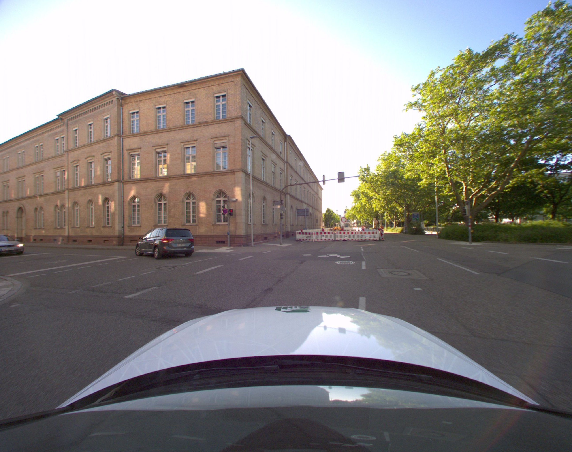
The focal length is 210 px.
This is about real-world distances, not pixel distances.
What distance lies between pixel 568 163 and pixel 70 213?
50939 mm

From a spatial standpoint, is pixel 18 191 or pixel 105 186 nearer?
pixel 105 186

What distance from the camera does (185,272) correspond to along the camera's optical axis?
7385 mm

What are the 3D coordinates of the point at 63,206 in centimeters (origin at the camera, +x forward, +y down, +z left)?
(2477, -208, 2620)

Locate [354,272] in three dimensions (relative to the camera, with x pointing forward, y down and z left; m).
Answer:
(6.84, 1.49, -2.05)

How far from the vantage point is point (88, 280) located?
22.6 ft

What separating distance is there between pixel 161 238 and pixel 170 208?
9085 millimetres

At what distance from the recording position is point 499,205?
31.4 meters

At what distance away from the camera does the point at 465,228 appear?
1939cm

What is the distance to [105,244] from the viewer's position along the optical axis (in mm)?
20206

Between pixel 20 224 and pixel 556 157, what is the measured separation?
65.6m

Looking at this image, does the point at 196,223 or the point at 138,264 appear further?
the point at 196,223

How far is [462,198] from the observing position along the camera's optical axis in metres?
19.7

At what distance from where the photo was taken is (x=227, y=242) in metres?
17.1

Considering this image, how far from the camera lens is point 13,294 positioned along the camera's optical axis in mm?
5572

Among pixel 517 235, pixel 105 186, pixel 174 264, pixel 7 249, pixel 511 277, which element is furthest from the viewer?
pixel 105 186

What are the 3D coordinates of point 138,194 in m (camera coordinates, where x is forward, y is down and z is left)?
(19.42, -2.70, 13.77)

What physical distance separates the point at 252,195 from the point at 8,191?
131 ft

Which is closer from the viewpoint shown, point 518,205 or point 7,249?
point 7,249

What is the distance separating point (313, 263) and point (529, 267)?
7.20m

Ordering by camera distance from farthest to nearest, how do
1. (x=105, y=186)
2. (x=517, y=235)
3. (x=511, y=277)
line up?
(x=105, y=186) > (x=517, y=235) > (x=511, y=277)

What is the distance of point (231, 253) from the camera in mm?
13228

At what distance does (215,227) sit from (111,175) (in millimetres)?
12016
